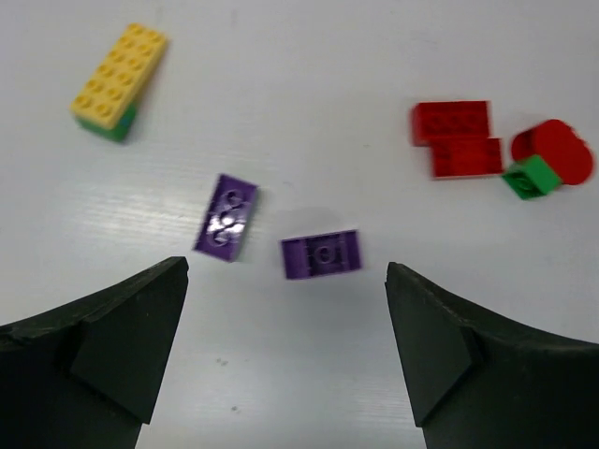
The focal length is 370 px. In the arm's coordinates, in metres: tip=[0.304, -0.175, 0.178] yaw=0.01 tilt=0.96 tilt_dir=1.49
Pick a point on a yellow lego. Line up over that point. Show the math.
Yellow lego: pixel (105, 97)
Where the gripper would land: (269, 262)
Error right in the image ≈ -0.127 m
Error up in the image ≈ 0.124 m
Image right, in the arm's axes = (cos(yaw), sin(yaw)) = (cos(0.01), sin(0.01)) = (1.000, 0.010)
Image up, in the arm's axes = (-sin(yaw), cos(yaw)) = (-0.010, 1.000)
Move = error right × image right + error up × image up = -0.127 × (1.000, 0.010) + 0.124 × (-0.010, 1.000) = (-0.128, 0.123) m
Goal = tip + move = (0.304, -0.175) + (-0.128, 0.123) = (0.176, -0.052) m
Length of the move = √((-0.128)² + 0.123²) = 0.178 m
Lined up before the move (within 0.02 m)? 0.178 ≥ 0.02, so no
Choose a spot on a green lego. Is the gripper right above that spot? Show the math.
Green lego: pixel (119, 131)
Where the gripper would land: (269, 262)
Error right in the image ≈ -0.122 m
Error up in the image ≈ 0.103 m
Image right, in the arm's axes = (cos(yaw), sin(yaw)) = (cos(0.01), sin(0.01)) = (1.000, 0.010)
Image up, in the arm's axes = (-sin(yaw), cos(yaw)) = (-0.010, 1.000)
Move = error right × image right + error up × image up = -0.122 × (1.000, 0.010) + 0.103 × (-0.010, 1.000) = (-0.123, 0.102) m
Goal = tip + move = (0.304, -0.175) + (-0.123, 0.102) = (0.181, -0.073) m
Length of the move = √((-0.123)² + 0.102²) = 0.160 m
Lined up (within 0.02 m)? 0.160 ≥ 0.02, so no
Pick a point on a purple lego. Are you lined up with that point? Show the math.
Purple lego: pixel (234, 198)
Where the gripper would land: (269, 262)
Error right in the image ≈ -0.029 m
Error up in the image ≈ 0.048 m
Image right, in the arm's axes = (cos(yaw), sin(yaw)) = (cos(0.01), sin(0.01)) = (1.000, 0.010)
Image up, in the arm's axes = (-sin(yaw), cos(yaw)) = (-0.010, 1.000)
Move = error right × image right + error up × image up = -0.029 × (1.000, 0.010) + 0.048 × (-0.010, 1.000) = (-0.029, 0.048) m
Goal = tip + move = (0.304, -0.175) + (-0.029, 0.048) = (0.275, -0.127) m
Length of the move = √((-0.029)² + 0.048²) = 0.056 m
Lined up (within 0.02 m)? 0.056 ≥ 0.02, so no
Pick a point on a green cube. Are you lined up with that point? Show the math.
Green cube: pixel (531, 178)
Where the gripper would land: (269, 262)
Error right in the image ≈ 0.215 m
Error up in the image ≈ 0.070 m
Image right, in the arm's axes = (cos(yaw), sin(yaw)) = (cos(0.01), sin(0.01)) = (1.000, 0.010)
Image up, in the arm's axes = (-sin(yaw), cos(yaw)) = (-0.010, 1.000)
Move = error right × image right + error up × image up = 0.215 × (1.000, 0.010) + 0.070 × (-0.010, 1.000) = (0.214, 0.072) m
Goal = tip + move = (0.304, -0.175) + (0.214, 0.072) = (0.518, -0.103) m
Length of the move = √(0.214² + 0.072²) = 0.226 m
Lined up (within 0.02 m)? 0.226 ≥ 0.02, so no
